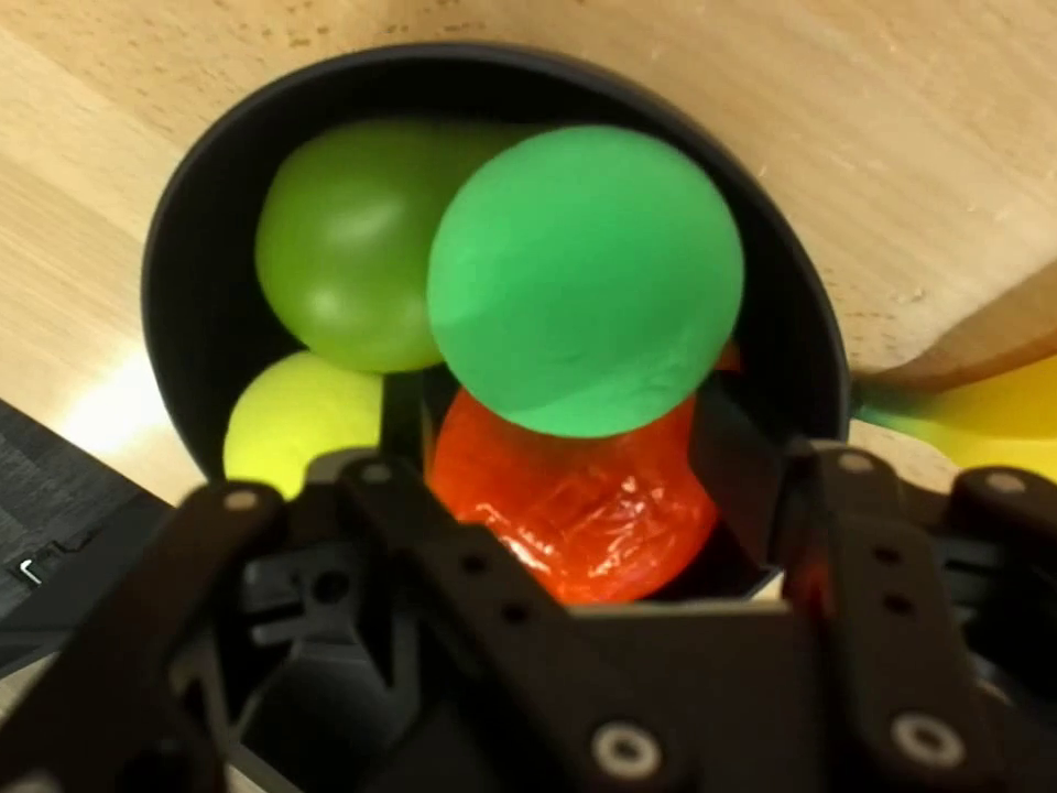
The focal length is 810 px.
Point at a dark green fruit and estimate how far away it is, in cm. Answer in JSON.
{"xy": [351, 253], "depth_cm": 17.3}
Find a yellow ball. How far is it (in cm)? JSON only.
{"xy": [297, 424], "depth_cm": 19.4}
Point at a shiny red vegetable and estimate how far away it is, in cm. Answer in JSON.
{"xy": [573, 502], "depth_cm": 19.1}
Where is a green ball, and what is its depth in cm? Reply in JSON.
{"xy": [583, 276], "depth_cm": 14.1}
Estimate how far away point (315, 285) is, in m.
0.178
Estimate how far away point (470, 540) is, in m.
0.097
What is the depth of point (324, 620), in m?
0.115
